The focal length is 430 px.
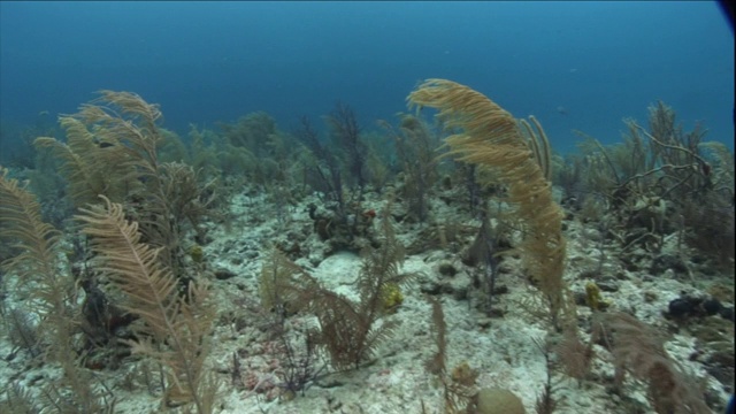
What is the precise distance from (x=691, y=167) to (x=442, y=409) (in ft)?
14.8

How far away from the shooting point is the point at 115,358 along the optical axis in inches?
162

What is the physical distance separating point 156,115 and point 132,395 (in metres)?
2.67

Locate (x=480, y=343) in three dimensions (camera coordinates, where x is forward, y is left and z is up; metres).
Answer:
(3.95, -1.04, -1.26)

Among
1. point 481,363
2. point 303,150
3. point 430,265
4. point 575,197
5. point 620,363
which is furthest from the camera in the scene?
point 303,150

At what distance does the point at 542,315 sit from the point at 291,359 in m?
2.33

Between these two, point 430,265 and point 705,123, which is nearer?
point 430,265

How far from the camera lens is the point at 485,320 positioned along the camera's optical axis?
427 cm

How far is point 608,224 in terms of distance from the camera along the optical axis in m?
5.29

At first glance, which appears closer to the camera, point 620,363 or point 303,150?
point 620,363

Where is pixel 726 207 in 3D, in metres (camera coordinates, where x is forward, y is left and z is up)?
(4.59, -3.86, -0.01)

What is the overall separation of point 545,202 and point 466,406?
1.83 m

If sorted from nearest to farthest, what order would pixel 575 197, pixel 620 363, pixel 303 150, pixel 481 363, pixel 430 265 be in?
pixel 620 363, pixel 481 363, pixel 430 265, pixel 575 197, pixel 303 150

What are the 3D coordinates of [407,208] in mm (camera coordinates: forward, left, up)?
(7129, -665, -29)

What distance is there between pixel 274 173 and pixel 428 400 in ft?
27.6

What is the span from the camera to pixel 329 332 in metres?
3.69

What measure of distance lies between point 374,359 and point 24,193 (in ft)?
11.0

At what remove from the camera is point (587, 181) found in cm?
779

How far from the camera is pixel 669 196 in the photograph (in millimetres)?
5988

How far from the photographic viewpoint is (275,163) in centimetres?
1074

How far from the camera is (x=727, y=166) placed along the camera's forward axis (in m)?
5.35

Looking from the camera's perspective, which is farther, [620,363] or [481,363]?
[481,363]

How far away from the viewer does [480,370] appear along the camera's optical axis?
358cm
